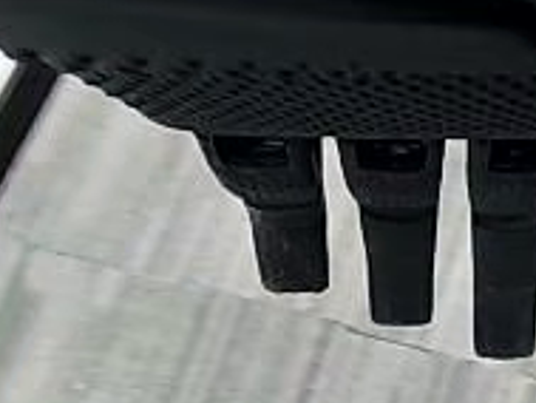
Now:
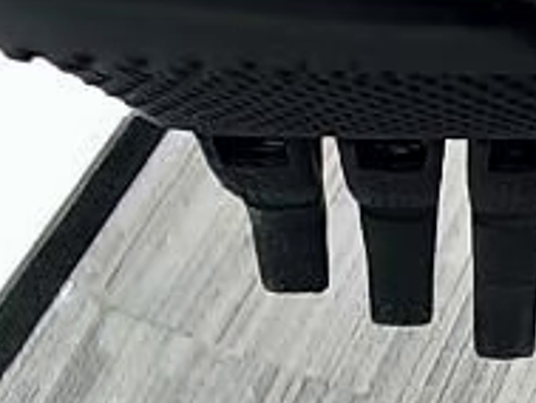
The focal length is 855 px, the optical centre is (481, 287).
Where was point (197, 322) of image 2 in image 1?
[124, 252]
